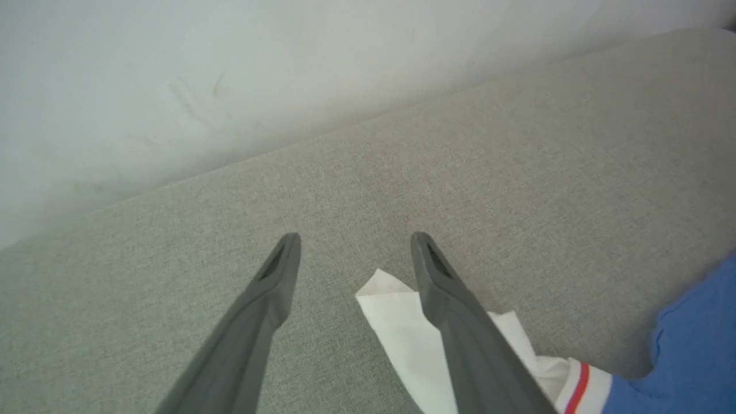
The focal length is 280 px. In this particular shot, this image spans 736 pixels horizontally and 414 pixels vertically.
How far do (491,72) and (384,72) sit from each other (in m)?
0.17

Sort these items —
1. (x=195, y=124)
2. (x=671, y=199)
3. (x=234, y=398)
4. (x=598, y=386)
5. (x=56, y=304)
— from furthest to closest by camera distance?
(x=195, y=124) → (x=671, y=199) → (x=56, y=304) → (x=598, y=386) → (x=234, y=398)

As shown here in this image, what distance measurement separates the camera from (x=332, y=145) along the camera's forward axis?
27.3cm

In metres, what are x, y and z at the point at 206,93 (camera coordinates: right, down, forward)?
(-0.167, -0.111, 0.295)

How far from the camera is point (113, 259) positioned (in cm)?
21.0

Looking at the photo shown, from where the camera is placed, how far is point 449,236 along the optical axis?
213mm

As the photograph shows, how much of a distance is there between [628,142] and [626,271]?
0.15m

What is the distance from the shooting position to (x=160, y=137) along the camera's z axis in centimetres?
32.0

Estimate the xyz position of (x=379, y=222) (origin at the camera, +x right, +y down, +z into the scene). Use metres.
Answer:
(0.010, 0.019, 0.221)

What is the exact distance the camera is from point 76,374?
16.8cm

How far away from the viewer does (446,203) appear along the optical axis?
0.23m

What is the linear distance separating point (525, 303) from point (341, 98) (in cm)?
29.4

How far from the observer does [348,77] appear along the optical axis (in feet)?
1.10

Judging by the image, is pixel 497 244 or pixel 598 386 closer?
pixel 598 386

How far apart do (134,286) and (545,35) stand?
1.749ft

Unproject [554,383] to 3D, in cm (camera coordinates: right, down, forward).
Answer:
(10.5, 10.3, 15.2)

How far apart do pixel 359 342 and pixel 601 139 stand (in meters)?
0.30

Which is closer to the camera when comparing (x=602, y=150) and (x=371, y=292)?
(x=371, y=292)

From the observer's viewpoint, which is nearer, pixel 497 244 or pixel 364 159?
pixel 497 244

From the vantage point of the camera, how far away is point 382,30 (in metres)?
0.30

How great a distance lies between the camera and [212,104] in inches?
12.12

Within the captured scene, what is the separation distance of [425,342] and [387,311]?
29 mm

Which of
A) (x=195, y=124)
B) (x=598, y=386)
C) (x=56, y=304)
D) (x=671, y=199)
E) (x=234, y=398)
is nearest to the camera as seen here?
(x=234, y=398)
